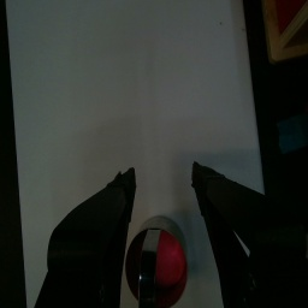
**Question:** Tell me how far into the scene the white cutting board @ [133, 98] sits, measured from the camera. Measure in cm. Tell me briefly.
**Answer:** It's roughly 21.5 centimeters from the lens.

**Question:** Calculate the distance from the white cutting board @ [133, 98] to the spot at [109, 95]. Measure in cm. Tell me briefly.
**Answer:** That's roughly 2.8 centimeters.

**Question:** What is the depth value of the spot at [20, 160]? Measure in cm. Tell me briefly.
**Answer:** Estimated at 23.1 centimeters.

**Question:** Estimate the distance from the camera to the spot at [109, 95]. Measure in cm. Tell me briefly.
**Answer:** 21.9 centimeters, roughly.

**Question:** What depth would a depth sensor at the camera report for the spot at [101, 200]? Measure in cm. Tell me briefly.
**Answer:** Around 9.6 centimeters.

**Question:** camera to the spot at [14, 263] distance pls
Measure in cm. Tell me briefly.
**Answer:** Roughly 22.6 centimeters from the viewpoint.

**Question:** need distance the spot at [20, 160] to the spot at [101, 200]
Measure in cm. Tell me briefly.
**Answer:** Roughly 19.3 centimeters in a straight line.

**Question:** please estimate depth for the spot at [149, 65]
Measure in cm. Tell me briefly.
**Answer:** I'd estimate 21.5 centimeters.

